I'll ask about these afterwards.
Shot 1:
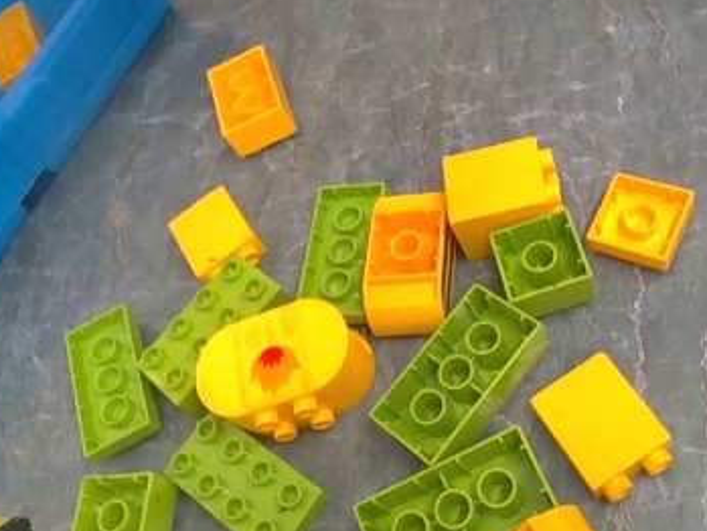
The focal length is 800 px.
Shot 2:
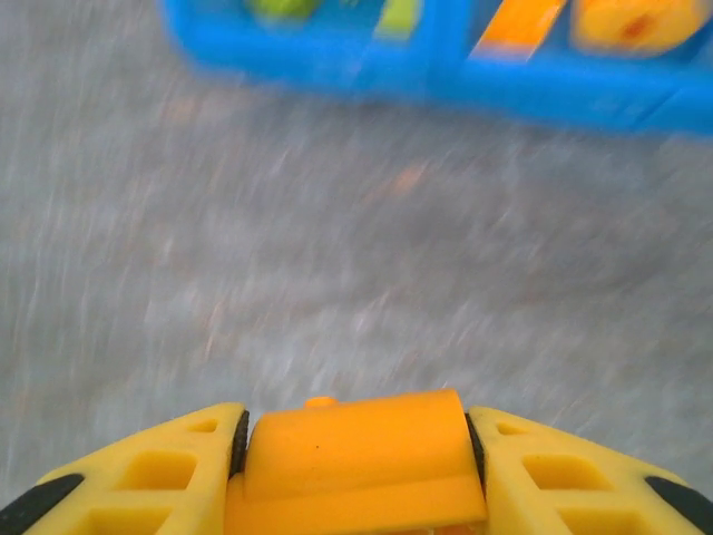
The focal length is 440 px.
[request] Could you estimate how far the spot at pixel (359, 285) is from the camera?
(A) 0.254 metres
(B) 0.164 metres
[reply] (A)
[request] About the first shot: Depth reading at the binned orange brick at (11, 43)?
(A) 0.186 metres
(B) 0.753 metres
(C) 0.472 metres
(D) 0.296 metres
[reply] (C)
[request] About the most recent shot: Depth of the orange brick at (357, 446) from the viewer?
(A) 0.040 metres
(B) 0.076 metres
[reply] (B)
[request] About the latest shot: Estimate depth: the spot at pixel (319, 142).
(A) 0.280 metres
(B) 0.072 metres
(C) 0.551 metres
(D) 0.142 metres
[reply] (A)
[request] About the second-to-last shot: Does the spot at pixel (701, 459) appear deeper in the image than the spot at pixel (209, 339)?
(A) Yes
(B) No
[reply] (B)
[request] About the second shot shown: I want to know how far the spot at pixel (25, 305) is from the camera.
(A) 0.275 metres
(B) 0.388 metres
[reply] (A)
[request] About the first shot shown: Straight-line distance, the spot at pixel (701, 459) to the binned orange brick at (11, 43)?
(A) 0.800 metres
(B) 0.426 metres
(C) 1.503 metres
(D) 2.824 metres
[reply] (B)
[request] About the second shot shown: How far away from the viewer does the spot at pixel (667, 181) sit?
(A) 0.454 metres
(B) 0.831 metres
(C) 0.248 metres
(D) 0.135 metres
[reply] (C)
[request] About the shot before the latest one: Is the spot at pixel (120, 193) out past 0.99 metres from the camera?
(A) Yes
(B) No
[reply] (B)
